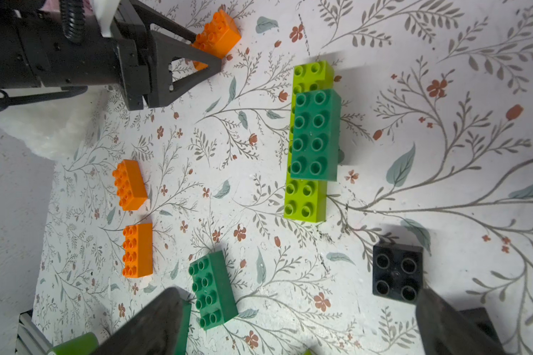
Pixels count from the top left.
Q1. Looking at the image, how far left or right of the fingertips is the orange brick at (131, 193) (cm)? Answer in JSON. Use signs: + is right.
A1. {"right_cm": -23.7}

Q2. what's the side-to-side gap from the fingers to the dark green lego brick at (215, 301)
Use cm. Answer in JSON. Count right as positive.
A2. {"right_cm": -8.6}

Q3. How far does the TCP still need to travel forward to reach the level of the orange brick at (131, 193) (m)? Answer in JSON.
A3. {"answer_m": 0.220}

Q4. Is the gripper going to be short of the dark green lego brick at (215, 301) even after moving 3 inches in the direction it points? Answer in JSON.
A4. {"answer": true}

